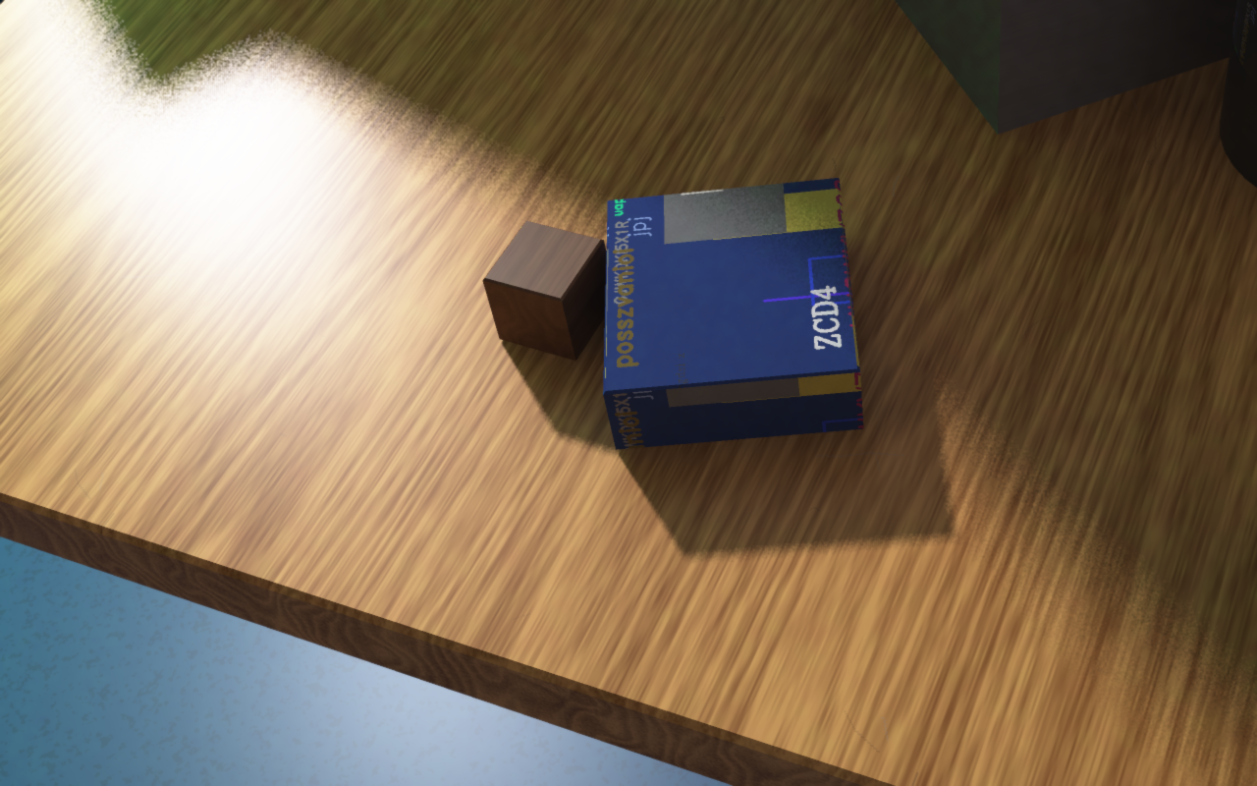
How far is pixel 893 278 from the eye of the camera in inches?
22.70

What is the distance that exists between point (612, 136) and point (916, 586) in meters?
0.231

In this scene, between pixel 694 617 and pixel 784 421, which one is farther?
pixel 784 421

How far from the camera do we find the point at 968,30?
2.000 ft

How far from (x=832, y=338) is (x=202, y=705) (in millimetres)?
1072

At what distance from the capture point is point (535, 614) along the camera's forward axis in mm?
507

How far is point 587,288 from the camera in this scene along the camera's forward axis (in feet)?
1.852

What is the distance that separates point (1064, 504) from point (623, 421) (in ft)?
0.441

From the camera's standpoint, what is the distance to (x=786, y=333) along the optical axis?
52.9cm

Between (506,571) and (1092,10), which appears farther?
(1092,10)

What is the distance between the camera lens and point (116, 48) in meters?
0.728

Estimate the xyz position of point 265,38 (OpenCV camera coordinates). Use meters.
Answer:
(-0.151, -0.147, 0.717)

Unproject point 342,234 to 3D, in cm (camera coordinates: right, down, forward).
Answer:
(-10.5, -5.8, 63.0)

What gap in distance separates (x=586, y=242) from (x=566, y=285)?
0.020m

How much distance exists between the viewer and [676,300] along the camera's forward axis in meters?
0.545

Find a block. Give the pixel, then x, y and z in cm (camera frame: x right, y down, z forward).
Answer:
(548, 290), at (-2.6, -3.3, 55.3)

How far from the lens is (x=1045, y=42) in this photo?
59.2 cm
